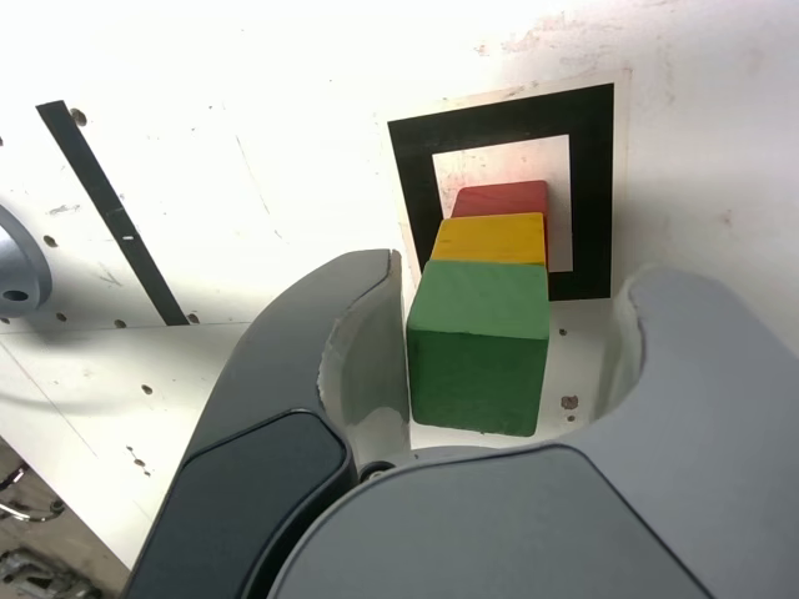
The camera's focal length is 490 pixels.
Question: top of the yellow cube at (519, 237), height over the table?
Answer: 77 millimetres

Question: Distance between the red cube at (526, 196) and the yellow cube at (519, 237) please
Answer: 49 millimetres

